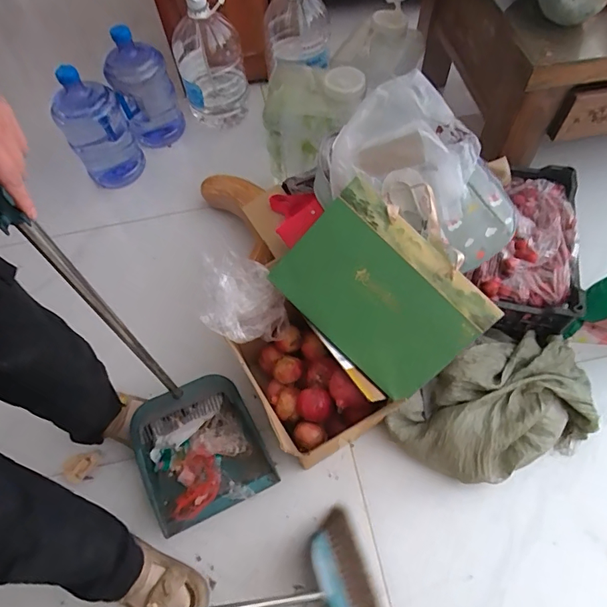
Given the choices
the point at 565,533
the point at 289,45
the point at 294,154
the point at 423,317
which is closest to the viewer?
the point at 423,317

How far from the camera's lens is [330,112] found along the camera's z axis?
1.12m

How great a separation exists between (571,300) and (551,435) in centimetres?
29.7

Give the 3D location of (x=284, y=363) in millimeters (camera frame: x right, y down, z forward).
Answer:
(-45, 141, 1016)

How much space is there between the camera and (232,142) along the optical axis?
1.59 meters

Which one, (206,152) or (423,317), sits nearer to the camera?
(423,317)

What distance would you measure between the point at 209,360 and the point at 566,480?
929 millimetres

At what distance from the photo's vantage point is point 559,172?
1.09 m

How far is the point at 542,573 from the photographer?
2.969 feet

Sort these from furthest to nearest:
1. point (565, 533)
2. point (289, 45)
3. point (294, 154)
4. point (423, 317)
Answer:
point (289, 45)
point (294, 154)
point (565, 533)
point (423, 317)

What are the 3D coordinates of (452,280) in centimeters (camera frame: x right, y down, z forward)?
(27.6, -4.3, 80.2)

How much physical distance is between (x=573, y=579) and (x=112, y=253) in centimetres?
148.6

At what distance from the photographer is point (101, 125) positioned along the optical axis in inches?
53.32

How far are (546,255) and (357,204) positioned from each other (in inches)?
18.79

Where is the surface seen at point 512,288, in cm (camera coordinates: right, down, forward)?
(46.8, -3.4, 96.7)

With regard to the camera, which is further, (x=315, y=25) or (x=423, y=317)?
(x=315, y=25)

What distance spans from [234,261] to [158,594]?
0.68m

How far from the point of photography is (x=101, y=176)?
4.651ft

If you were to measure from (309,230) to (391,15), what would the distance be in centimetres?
79.0

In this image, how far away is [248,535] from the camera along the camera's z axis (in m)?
0.96

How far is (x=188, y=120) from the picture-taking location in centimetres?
156.1

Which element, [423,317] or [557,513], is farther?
[557,513]

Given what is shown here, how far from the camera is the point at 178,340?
1270 mm
